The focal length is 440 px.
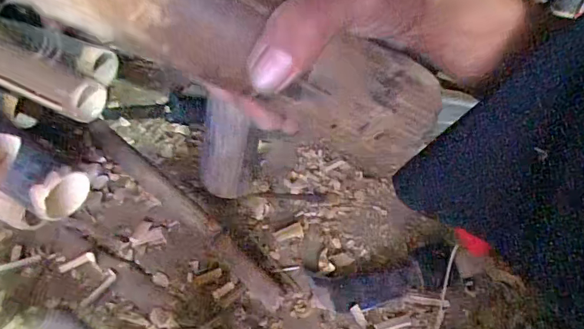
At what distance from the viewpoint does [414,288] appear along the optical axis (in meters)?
0.529

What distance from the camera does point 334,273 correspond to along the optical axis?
1.786ft

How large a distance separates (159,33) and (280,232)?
0.428 m

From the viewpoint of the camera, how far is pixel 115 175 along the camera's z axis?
0.620 meters

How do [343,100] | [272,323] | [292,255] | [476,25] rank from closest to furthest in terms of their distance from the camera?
1. [343,100]
2. [476,25]
3. [272,323]
4. [292,255]

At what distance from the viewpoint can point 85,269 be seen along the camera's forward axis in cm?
53.3

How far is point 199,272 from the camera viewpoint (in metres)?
0.541

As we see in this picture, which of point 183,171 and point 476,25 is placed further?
point 183,171

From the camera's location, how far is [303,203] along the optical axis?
0.612m

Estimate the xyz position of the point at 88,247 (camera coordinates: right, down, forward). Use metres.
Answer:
(-0.260, 0.106, 0.558)

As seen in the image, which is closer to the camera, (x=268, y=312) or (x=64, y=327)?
(x=64, y=327)

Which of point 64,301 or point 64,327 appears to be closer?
point 64,327

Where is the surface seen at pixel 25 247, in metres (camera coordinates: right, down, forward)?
(-0.342, 0.106, 0.560)

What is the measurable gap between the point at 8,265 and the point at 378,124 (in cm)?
51.3

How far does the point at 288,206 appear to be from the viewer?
0.609 m

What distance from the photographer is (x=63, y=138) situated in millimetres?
621

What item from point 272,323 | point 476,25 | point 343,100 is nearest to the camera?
point 343,100

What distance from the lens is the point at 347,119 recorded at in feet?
0.755

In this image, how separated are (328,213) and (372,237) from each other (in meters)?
0.068

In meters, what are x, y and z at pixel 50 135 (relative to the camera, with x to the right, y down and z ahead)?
(-0.339, -0.040, 0.613)

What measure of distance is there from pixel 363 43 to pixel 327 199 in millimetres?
412

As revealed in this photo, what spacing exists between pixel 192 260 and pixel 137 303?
0.079 metres
